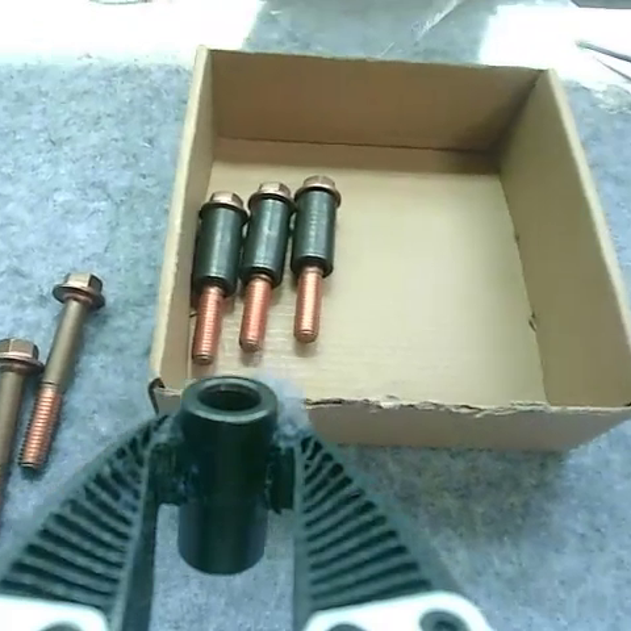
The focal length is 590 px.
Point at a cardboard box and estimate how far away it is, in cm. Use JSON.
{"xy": [477, 325], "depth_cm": 24.5}
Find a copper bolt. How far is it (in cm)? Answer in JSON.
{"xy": [13, 358], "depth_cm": 21.2}
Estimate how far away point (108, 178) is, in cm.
27.6
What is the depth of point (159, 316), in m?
0.182
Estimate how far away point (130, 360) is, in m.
0.231
